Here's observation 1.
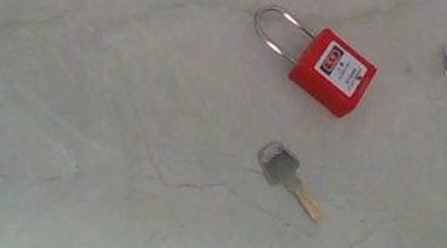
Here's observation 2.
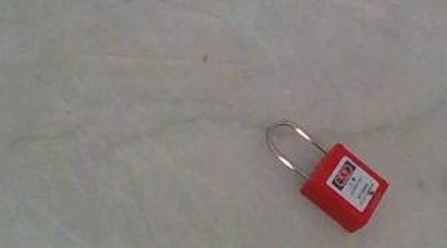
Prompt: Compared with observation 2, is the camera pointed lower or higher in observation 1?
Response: Lower.

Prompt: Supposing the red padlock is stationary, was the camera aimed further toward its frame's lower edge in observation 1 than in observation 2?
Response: Yes.

